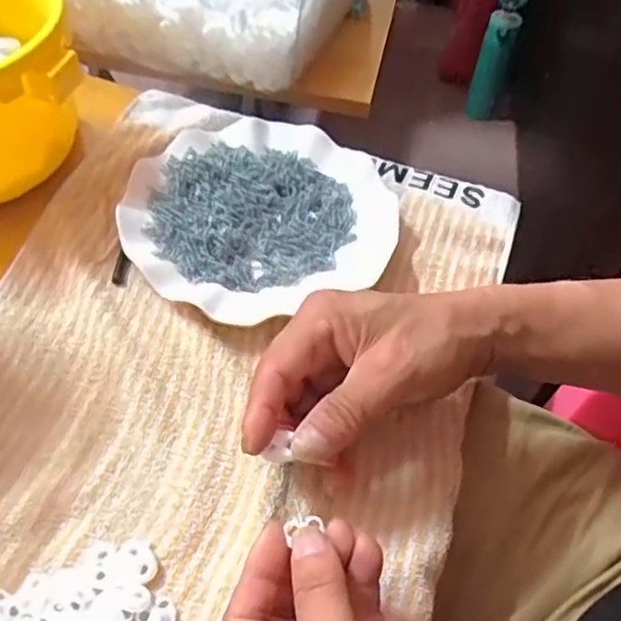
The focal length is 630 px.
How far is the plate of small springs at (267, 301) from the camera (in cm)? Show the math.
Endpoints: (116, 222), (400, 222)
Physical size ≈ 19.8 cm
Size in the image = 400 − 116 = 284 px
Depth = focal length × physical size ÷ size in the image = 630 × 19.8 ÷ 284 = 43.9 cm
